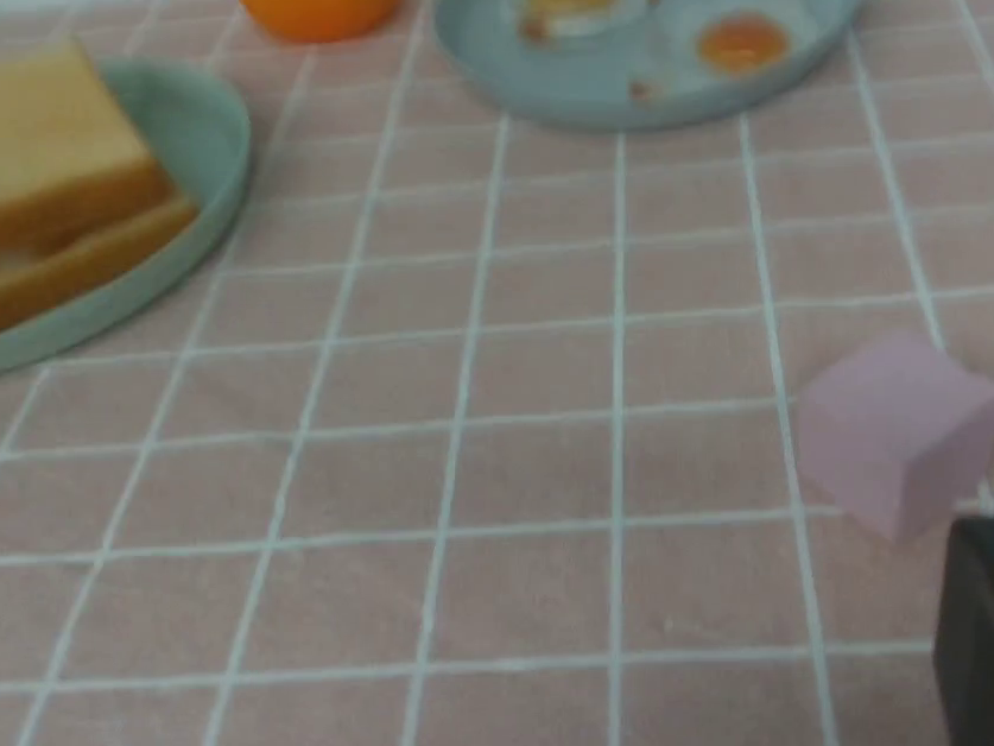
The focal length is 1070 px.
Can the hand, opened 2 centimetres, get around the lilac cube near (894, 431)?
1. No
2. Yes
1
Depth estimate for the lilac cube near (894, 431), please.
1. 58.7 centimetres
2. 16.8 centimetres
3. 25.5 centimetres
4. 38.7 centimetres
3
